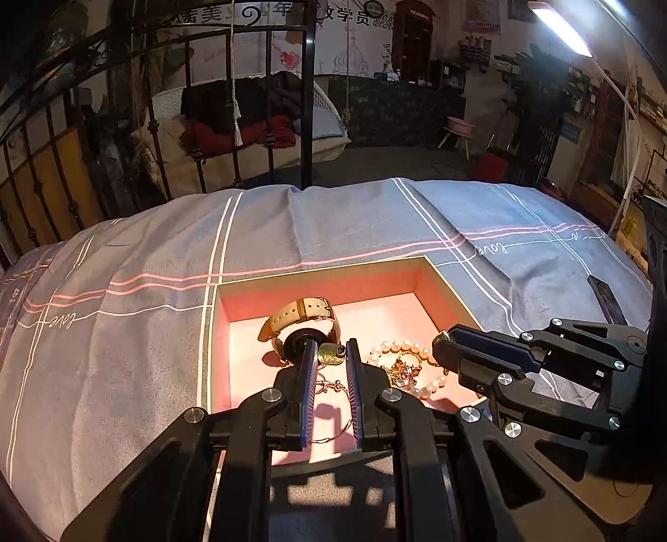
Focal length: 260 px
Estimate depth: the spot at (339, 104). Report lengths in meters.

About 1.869 meters.

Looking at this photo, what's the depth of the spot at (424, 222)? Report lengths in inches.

About 14.6 inches.

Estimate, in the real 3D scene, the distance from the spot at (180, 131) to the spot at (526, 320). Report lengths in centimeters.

About 159.9 centimeters.

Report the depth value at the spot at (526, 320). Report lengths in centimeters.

About 23.4 centimeters.

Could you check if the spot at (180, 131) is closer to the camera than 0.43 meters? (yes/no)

No.

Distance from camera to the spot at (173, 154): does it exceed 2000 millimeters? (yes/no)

No.

